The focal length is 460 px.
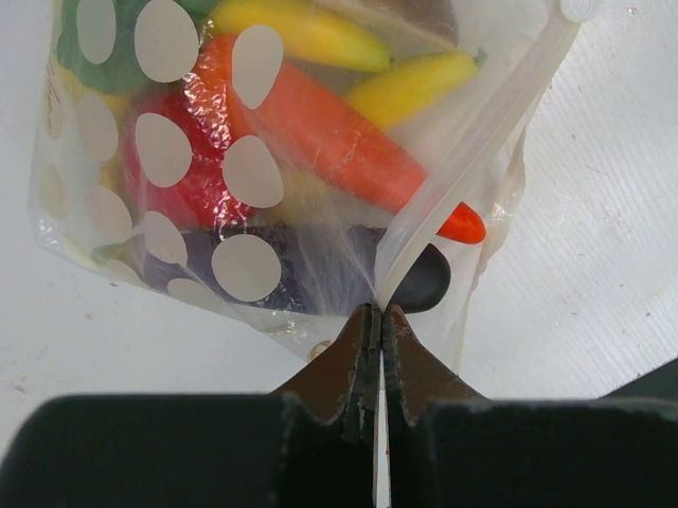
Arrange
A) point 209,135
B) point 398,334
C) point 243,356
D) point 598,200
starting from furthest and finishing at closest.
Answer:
point 243,356 → point 598,200 → point 209,135 → point 398,334

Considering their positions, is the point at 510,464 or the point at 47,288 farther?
the point at 47,288

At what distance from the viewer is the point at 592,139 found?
0.870ft

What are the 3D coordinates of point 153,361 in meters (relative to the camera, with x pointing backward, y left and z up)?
(-0.347, 0.135, -0.079)

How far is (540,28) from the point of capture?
247 millimetres

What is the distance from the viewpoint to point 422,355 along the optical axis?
0.317 ft

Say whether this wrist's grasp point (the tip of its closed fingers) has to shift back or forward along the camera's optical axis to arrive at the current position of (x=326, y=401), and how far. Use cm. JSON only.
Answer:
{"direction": "back", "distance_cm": 7.5}

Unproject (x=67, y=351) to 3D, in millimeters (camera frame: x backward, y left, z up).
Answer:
(-353, 199, -72)

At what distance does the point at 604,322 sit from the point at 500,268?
8.2 cm

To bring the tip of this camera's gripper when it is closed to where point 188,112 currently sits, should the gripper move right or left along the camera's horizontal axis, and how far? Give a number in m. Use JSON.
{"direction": "left", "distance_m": 0.073}

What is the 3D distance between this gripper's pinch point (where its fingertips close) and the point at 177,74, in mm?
126

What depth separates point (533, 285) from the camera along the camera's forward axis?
0.981 ft

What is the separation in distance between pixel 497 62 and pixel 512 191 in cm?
7.8

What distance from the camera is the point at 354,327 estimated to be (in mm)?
117

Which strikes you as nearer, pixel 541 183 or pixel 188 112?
pixel 188 112

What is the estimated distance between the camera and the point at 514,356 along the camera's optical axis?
0.317m

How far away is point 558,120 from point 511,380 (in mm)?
184

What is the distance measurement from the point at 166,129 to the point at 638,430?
0.646 ft

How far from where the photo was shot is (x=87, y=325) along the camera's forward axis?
34.5 centimetres

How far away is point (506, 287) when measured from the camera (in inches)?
11.95

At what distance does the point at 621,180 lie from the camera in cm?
26.8

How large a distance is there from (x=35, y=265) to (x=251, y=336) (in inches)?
6.13

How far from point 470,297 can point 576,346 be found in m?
0.084

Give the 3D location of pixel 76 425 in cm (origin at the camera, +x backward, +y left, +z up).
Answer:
(-3.4, 1.9, -1.2)

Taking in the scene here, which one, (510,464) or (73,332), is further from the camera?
(73,332)

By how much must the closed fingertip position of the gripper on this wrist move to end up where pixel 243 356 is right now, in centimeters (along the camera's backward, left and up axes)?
(-19.0, 8.3, -5.3)

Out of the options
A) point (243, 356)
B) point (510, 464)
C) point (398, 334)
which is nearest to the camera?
point (510, 464)
